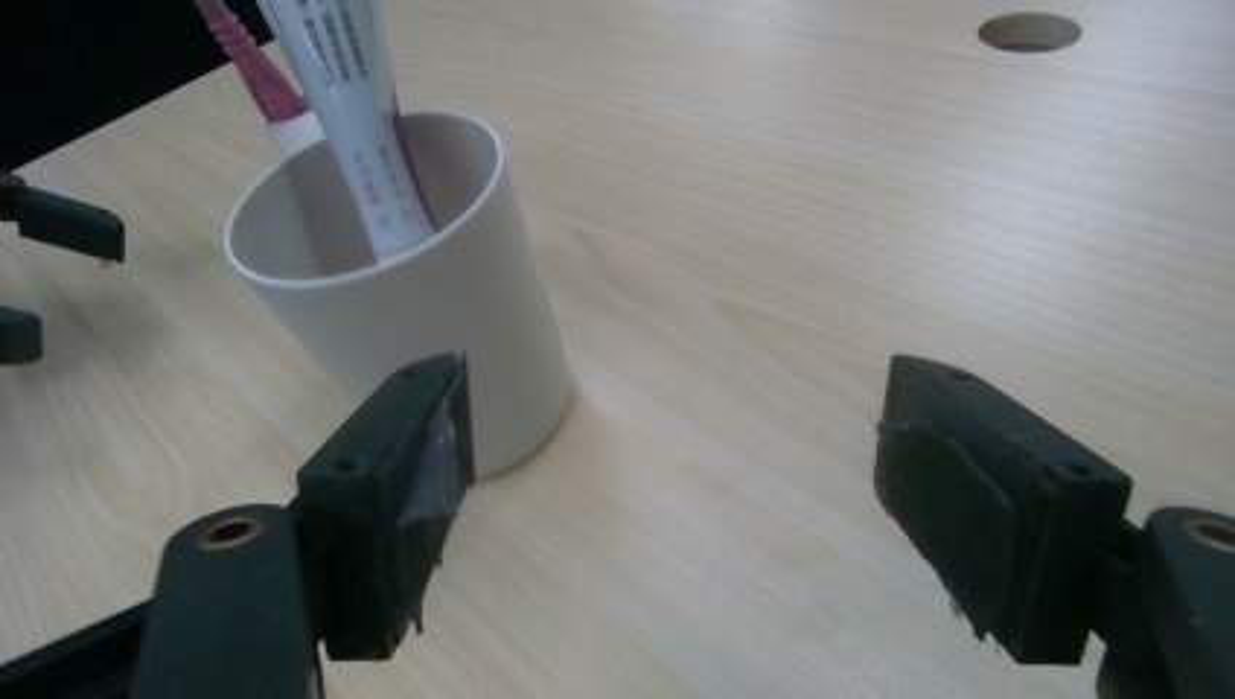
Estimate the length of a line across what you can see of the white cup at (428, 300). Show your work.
Actual size ≈ 6.4 cm
Opposite edges: (299, 340), (536, 268)
Size in the image = √((536 − 299)² + (340 − 268)²) = 248 px
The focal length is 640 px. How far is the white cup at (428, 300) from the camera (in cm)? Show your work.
Distance = focal length × actual size ÷ size in the image = 640 × 6.4 ÷ 248 = 16.5 cm
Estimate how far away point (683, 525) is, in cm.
19.4
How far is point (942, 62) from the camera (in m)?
0.342
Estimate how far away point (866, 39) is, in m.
0.372
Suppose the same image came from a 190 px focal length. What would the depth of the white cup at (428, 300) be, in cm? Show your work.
Distance = focal length × actual size ÷ size in the image = 190 × 6.4 ÷ 248 = 4.9 cm
